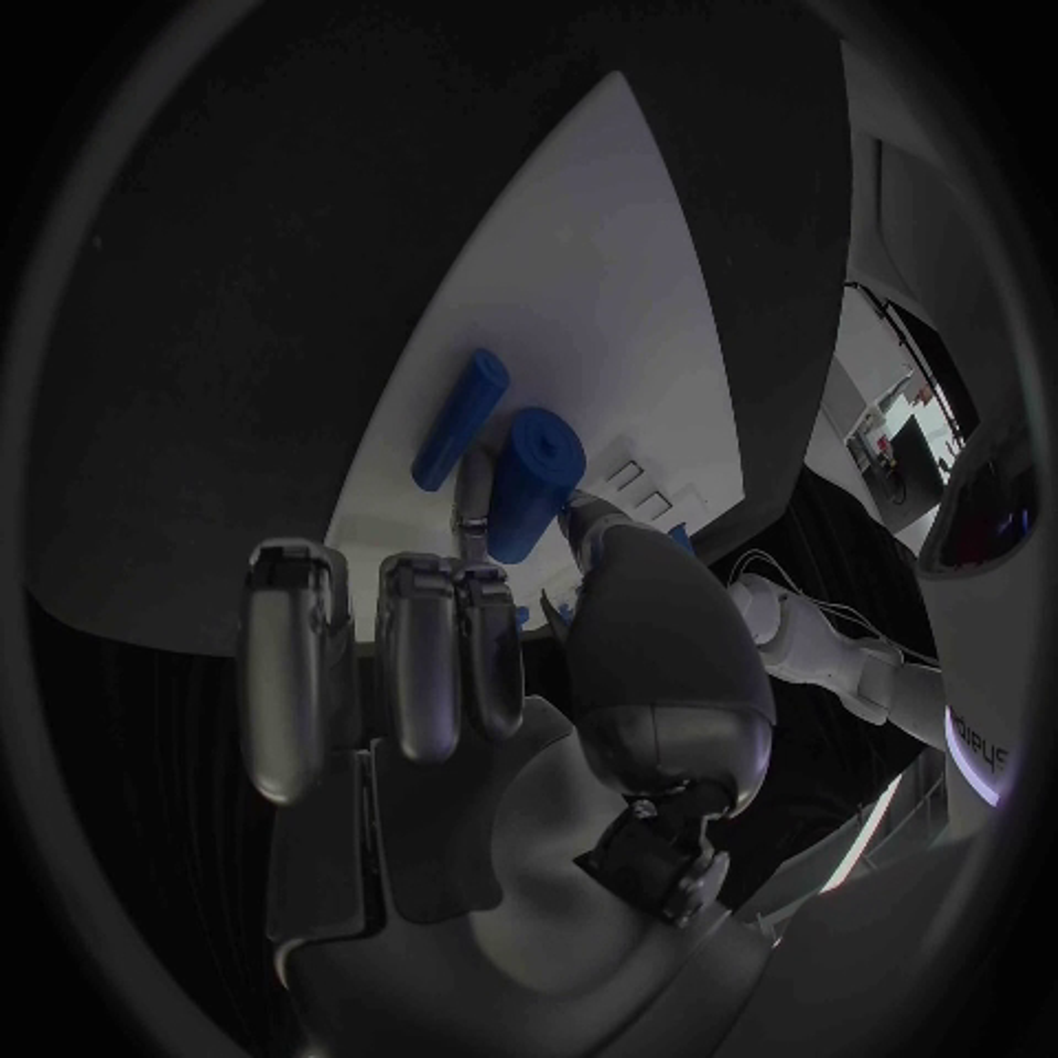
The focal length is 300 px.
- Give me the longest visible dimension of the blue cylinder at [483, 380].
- 0.052 m
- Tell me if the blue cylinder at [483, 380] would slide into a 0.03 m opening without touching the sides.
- yep
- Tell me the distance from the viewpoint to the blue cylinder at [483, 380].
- 0.090 m
